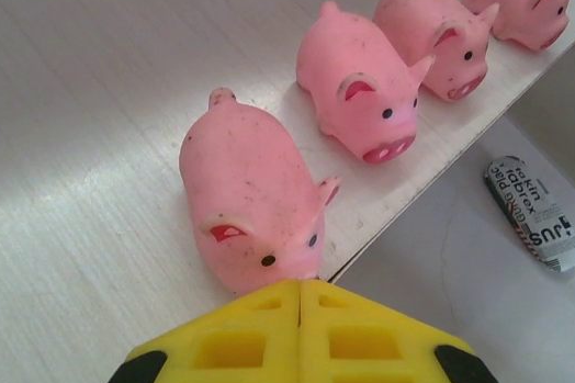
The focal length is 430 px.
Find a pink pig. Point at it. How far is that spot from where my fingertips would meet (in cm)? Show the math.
Where the fingertips would meet: at (300, 302), depth ≈ 9.4 cm
Pink pig: at (420, 17), depth ≈ 14.3 cm
Ahead = object depth - fingertip depth = 14.3 - 9.4 = 4.9 cm
Right of the fingertips ≈ 4.1 cm
Down from the fingertips ≈ -7.6 cm
Distance = √(ahead² + right² + down²) = √(4.9² + 4.1² + (-7.6)²) = 9.9 cm
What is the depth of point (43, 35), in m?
0.13
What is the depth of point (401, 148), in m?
0.13
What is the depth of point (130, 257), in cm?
10.3
